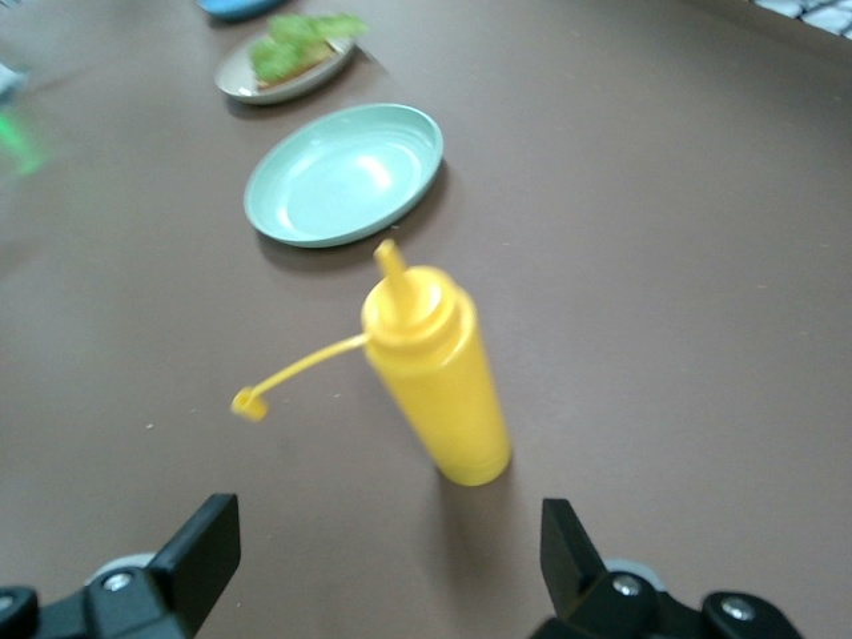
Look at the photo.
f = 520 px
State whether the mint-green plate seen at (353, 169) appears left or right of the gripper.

left

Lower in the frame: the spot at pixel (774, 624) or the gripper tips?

the spot at pixel (774, 624)

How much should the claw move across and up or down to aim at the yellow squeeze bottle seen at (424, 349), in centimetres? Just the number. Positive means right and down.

[+0.9, -4.5]

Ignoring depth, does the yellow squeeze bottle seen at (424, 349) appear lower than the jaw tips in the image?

no

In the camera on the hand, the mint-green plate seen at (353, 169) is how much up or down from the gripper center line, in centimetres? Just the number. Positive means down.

-17.1

